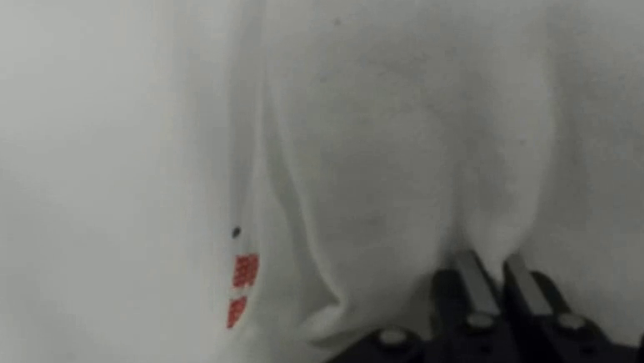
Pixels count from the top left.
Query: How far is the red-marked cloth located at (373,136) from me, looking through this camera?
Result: About 16.1 centimetres.
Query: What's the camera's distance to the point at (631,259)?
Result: About 15.4 centimetres.
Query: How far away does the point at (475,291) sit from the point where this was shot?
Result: About 14.2 centimetres.
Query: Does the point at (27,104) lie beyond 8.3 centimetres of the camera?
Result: Yep.
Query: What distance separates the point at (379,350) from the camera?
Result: About 11.6 centimetres.
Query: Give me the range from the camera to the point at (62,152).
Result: About 19.3 centimetres.
